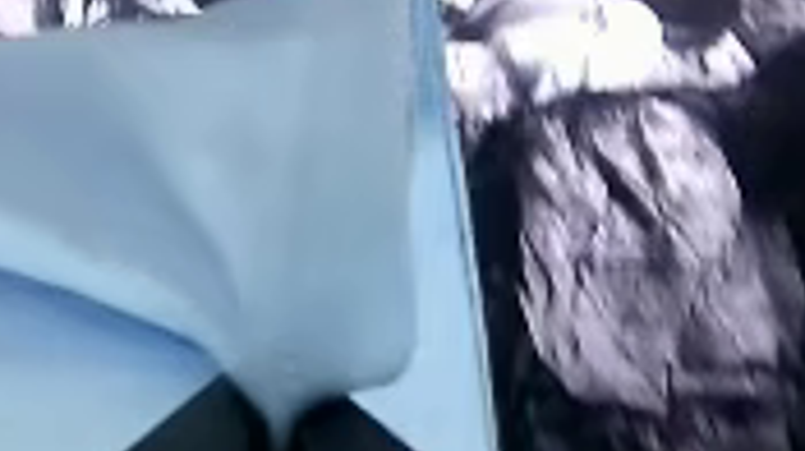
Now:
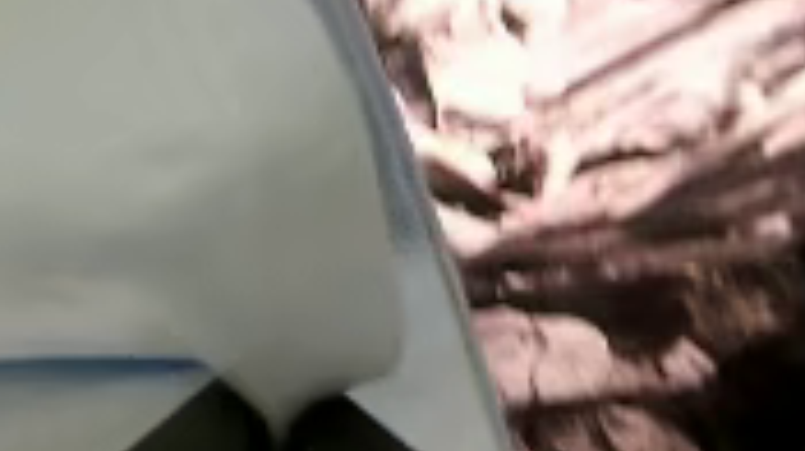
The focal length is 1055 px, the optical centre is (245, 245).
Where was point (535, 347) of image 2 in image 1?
[601, 34]
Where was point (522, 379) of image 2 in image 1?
[582, 64]
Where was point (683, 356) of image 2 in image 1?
[736, 54]
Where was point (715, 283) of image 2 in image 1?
out of view
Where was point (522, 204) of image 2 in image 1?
out of view
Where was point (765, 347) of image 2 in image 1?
out of view
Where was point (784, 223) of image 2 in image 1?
out of view
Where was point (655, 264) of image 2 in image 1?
out of view
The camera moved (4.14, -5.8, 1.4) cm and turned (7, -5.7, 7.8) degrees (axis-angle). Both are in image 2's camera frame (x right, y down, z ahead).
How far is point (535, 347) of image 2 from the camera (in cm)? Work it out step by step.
In image 1: (601, 34)
Lens distortion: small
With the camera's turn undone = (601, 34) rotated by (-7, 5.7, -7.8) degrees = (689, 106)
Disparity in y = 106 − 347 = -241 px
Pixels from centre = 106 − 245 = -139 px
Depth = (focal length × move down − pixels from centre × move ahead) ÷ disparity = (1055 × (-5.8) − (-139) × 1.4) ÷ (-241) = (-6119 − (-194.6)) ÷ (-241) = -5924.4 ÷ (-241) = 24.6 cm
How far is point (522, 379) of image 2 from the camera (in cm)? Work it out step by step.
In image 1: (582, 64)
Lens distortion: small
With the camera's turn undone = (582, 64) rotated by (-7, 5.7, -7.8) degrees = (675, 138)
Disparity in y = 138 − 379 = -241 px
Pixels from centre = 138 − 245 = -107 px
Depth = (focal length × move down − pixels from centre × move ahead) ÷ disparity = (1055 × (-5.8) − (-107) × 1.4) ÷ (-241) = (-6119 − (-149.8)) ÷ (-241) = -5969.2 ÷ (-241) = 24.8 cm
